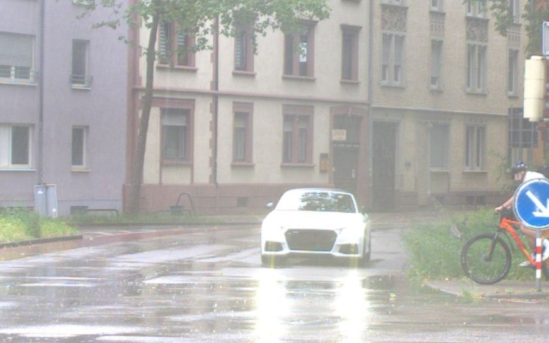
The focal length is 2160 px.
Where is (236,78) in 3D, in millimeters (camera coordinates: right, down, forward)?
(-1376, -3304, 77593)

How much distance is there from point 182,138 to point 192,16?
35.3ft

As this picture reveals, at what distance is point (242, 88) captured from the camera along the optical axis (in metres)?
77.9

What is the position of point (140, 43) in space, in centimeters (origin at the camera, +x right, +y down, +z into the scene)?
(-452, -428, 7275)

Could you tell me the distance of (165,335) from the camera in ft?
58.6

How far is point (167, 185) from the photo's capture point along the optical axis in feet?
242

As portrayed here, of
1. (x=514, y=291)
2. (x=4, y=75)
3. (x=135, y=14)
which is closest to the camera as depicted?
(x=514, y=291)

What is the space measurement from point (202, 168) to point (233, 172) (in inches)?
87.0

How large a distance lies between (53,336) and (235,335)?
5.10 feet

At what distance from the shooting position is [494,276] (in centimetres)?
2774

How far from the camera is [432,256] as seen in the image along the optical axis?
32876 millimetres

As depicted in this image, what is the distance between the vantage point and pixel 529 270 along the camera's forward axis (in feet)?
90.4

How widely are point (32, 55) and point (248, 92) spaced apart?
12.1 m

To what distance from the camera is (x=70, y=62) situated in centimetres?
6964

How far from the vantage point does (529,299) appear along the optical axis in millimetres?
27346

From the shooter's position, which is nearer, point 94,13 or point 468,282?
point 468,282

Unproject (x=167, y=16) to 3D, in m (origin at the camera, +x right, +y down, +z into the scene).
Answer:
(-3.47, -4.95, 69.64)

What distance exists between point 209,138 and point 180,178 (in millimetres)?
2329

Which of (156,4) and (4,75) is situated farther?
(156,4)

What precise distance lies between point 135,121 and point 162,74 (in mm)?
2091

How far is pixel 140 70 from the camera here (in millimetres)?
72740

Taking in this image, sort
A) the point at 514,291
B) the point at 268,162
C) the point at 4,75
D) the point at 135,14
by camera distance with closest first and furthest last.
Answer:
the point at 514,291 → the point at 4,75 → the point at 135,14 → the point at 268,162

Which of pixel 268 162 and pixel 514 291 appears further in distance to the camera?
pixel 268 162
